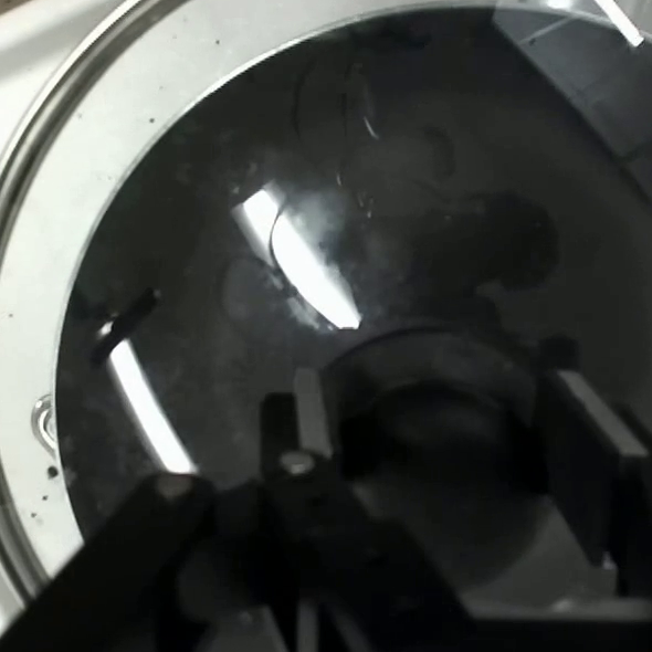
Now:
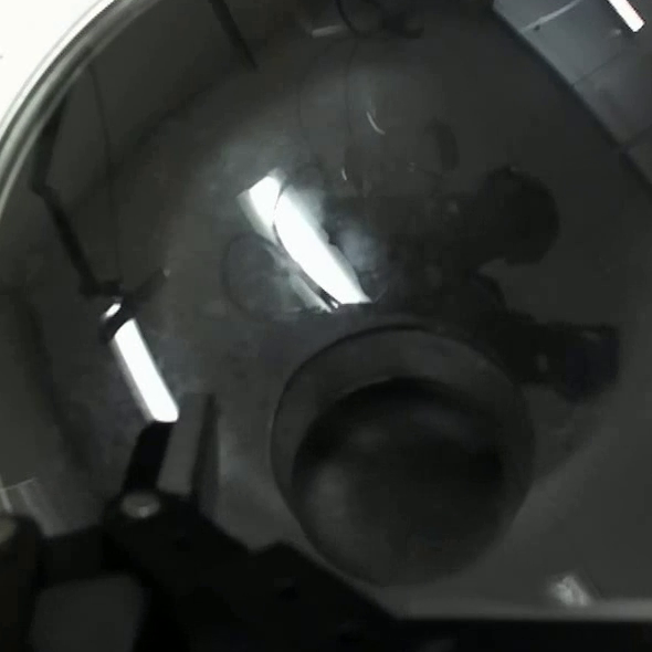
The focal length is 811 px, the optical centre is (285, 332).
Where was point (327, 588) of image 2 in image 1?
on the gripper
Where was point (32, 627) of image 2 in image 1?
on the gripper
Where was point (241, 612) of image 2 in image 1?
on the gripper
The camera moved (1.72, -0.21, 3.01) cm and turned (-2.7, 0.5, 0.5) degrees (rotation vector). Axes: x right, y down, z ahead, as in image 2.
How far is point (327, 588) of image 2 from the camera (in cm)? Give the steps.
Same point in image 1: it moves with the camera, so can't triangulate
Depth ≈ 9.2 cm
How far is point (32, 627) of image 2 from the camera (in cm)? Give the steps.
Same point in image 1: it moves with the camera, so can't triangulate
Depth ≈ 9.5 cm
